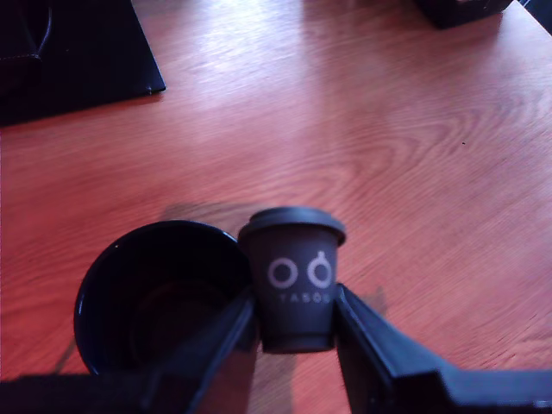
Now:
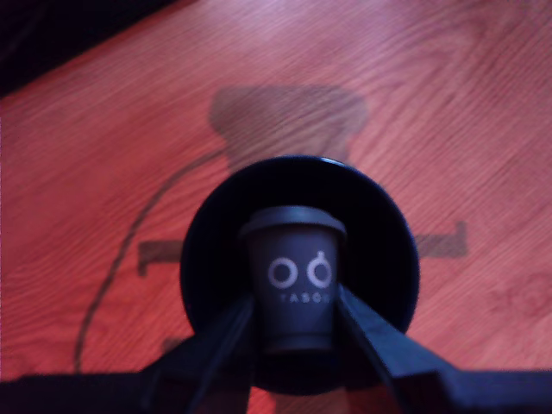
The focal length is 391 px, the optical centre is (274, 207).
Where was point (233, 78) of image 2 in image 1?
[166, 164]
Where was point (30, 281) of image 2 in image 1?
out of view
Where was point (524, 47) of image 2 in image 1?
[387, 187]
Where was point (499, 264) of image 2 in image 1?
hidden
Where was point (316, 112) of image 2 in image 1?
[227, 203]
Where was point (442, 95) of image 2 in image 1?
[324, 209]
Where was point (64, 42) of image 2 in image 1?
[28, 107]
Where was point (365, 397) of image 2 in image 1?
on the gripper
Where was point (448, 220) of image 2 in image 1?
hidden
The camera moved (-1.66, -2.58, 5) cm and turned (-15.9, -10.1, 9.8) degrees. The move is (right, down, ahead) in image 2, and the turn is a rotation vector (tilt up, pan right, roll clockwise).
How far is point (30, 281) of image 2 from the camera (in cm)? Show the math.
In image 1: out of view, so can't triangulate
Depth by eye ≈ 24.3 cm
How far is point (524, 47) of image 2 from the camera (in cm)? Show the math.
In image 1: (387, 187)
Lens distortion: small
Without the rotation = (387, 187) rotated by (15.9, 10.1, -9.8) degrees = (461, 39)
Shift in x = 461 - 524 = -63 px
Pixels from centre = 461 - 274 = 187 px
Depth = (focal length × move right - pixels from centre × move ahead) / shift = (391 × (-1.66) - 187 × 5) / (-63) = (-649.06 - 935) / (-63) = -1584.06 / (-63) = 25.1 cm
